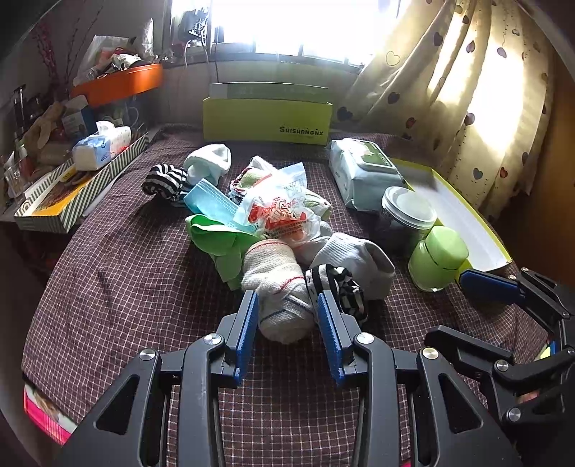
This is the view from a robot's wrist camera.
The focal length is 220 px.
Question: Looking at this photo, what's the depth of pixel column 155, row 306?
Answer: ~16.8 cm.

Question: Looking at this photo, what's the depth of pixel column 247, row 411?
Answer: ~12.0 cm.

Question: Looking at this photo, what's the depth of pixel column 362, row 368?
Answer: ~6.7 cm.

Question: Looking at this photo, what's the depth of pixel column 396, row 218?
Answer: ~21.6 cm.

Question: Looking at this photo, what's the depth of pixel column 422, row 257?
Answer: ~20.5 cm.

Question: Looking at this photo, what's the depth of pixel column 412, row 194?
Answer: ~24.1 cm.

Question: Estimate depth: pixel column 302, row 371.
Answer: ~14.7 cm.

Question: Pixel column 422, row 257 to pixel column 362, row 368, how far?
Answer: ~18.5 cm.

